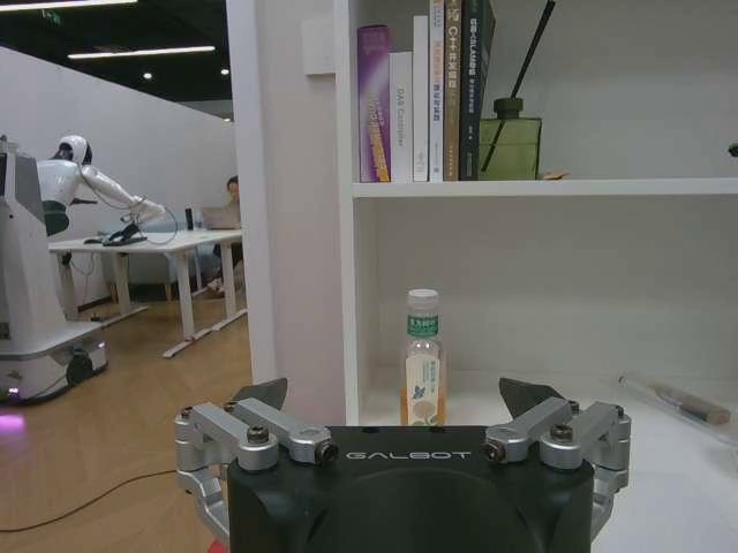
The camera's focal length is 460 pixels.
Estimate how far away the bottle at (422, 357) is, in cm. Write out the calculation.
Actual size ≈ 5.4 cm
Edge pixels: (403, 357), (444, 357)
Size in pixels = 444 - 403 = 41 px
Depth = focal length · actual size / size in pixels = 460 · 5.4 / 41 = 60.6 cm
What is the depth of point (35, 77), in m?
3.499
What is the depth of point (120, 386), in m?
2.551
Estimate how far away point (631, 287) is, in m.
0.787
